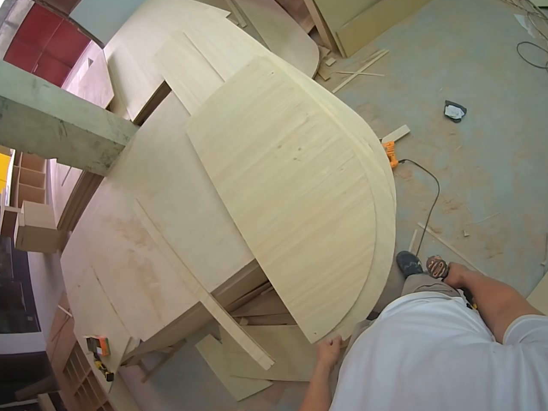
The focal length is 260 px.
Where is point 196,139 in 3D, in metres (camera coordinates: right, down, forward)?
(-0.388, -0.323, 1.241)

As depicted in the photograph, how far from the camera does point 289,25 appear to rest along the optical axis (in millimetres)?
1744

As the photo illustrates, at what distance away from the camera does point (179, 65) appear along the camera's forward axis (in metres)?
1.51

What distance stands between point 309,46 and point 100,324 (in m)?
2.56

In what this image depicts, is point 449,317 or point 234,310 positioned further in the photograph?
point 234,310

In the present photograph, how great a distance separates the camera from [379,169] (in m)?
0.87

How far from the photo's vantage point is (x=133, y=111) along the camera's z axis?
193.2 cm

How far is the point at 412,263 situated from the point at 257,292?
90.8cm

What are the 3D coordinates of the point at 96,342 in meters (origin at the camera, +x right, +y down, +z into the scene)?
(-1.275, 0.958, 1.369)

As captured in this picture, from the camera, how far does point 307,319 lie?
0.88m

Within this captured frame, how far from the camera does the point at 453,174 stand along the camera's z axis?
123.4 cm

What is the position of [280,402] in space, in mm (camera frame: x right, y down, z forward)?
(26, 1270, 1360)

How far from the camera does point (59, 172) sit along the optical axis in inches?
91.29

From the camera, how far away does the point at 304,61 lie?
1.66 meters

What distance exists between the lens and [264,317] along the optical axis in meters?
1.54

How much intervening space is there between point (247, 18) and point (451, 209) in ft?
7.55

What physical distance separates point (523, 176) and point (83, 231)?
10.475ft

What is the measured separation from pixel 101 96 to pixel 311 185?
96.71 inches

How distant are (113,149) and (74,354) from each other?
245.6 cm
